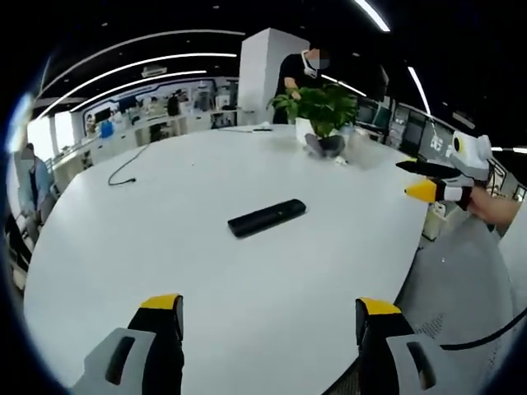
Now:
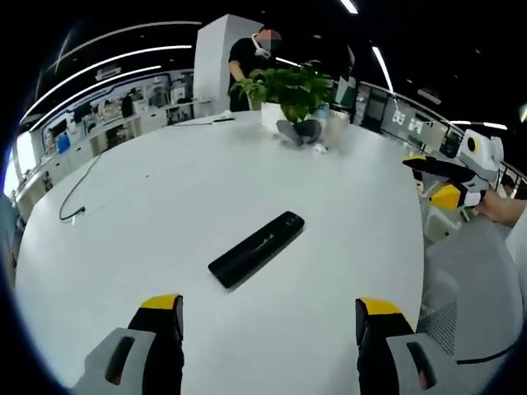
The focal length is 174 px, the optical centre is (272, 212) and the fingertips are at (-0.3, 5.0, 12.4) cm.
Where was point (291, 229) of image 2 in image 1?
[295, 210]
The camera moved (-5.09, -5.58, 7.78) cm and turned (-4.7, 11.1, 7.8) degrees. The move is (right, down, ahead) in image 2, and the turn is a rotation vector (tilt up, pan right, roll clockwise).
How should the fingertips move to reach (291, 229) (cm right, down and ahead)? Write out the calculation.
Match in image 1: (295, 210)
Lens distortion: small
Without the rotation = (295, 210) rotated by (4.7, -11.1, -7.8) degrees = (260, 195)
Parallax in y = 195 − 229 = -34 px
Pixels from centre = 195 − 212 = -17 px
Depth = (focal length × move down − pixels from centre × move ahead) / parallax = (174 × (-5.58) − (-17) × 7.78) / (-34) = (-970.92 − (-132.26)) / (-34) = -838.66 / (-34) = 24.7 cm
Right of the camera = (x − centre x) × depth / focal length = (291 − 272) × 24.7 / 174 = 2.7 cm
Down from the camera = (y − centre y) × depth / focal length = (229 − 212) × 24.7 / 174 = 2.4 cm
From the fingertips = (right, down, depth) − fingertips = (2.7, 2.4, 24.7) − (-0.3, 5.0, 12.4) = (3.0, -2.6, 12.3) cm
Between the fingers? no
